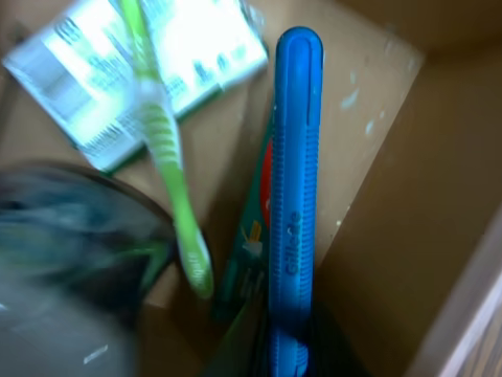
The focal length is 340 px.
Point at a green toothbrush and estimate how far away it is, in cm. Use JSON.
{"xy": [161, 129], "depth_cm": 13.5}
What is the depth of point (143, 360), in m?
0.145
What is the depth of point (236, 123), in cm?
17.0
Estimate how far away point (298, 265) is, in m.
0.077
